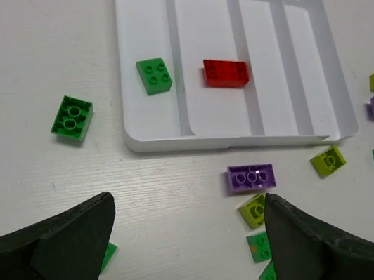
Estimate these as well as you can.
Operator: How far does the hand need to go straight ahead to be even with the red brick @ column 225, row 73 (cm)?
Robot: 25.9 centimeters
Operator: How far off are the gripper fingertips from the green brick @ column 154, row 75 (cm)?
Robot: 24.8 centimeters
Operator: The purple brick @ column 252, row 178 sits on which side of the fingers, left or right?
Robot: right
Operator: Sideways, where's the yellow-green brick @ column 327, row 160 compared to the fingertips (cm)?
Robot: 19.1 centimeters right
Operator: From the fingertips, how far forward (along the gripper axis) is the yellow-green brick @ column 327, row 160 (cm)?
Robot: 17.8 centimeters
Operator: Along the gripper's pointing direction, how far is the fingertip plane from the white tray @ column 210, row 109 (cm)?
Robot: 22.2 centimeters
